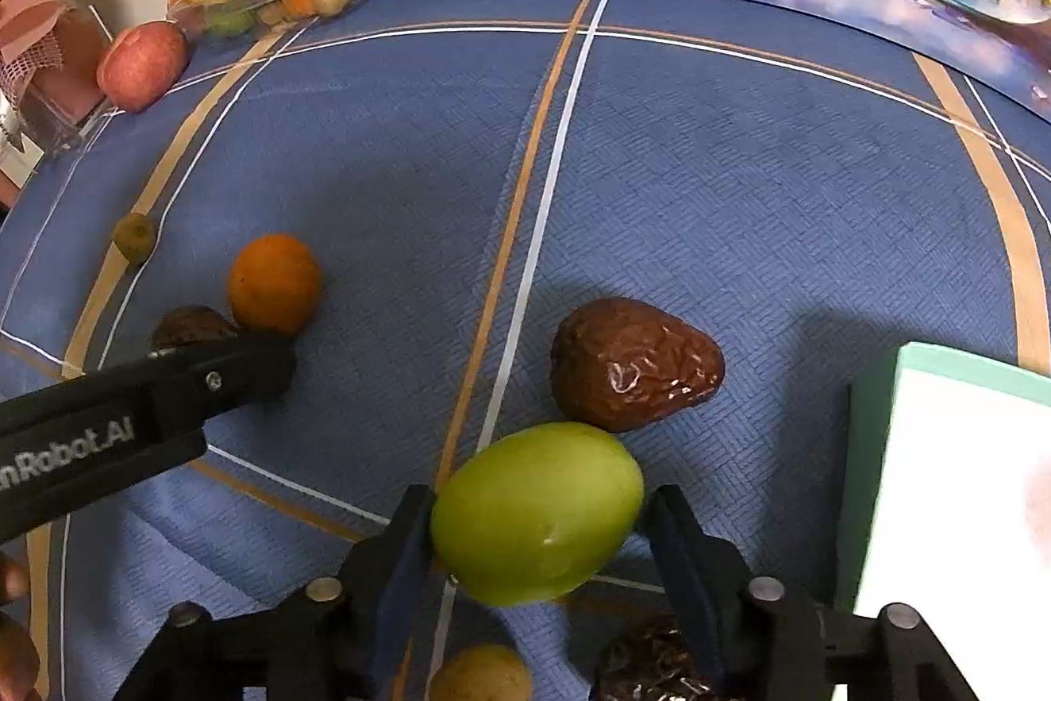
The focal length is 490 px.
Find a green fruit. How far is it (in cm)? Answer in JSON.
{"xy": [530, 518], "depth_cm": 9.4}
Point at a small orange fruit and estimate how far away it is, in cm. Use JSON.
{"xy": [274, 279], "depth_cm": 13.6}
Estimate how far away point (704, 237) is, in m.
0.146
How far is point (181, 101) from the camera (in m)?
0.236
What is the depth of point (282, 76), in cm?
21.5
